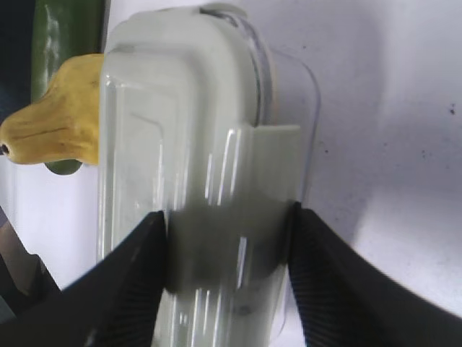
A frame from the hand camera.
Operator: Seen from the camera, would moving rightward make the gripper's sideways miss of the pear at column 54, row 123 worse?
Robot: yes
Operator: Should a planner that only sees the right half of the picture be able to grasp the pear at column 54, row 123?
Robot: no
